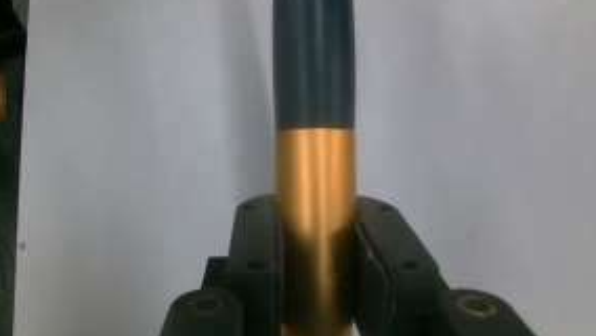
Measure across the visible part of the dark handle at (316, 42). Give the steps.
True size: about 1.3 cm
Edge pixels: (273, 42), (351, 42)
Size in pixels = 351 - 273 = 78 px
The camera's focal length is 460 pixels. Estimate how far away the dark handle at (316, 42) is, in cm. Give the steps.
Distance = focal length * true size / size in pixels = 460 * 1.3 / 78 = 7.7 cm
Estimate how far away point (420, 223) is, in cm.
15.4
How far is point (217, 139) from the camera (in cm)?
16.9
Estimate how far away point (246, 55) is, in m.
0.179
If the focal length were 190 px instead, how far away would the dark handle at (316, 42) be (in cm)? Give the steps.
Distance = focal length * true size / size in pixels = 190 * 1.3 / 78 = 3.2 cm
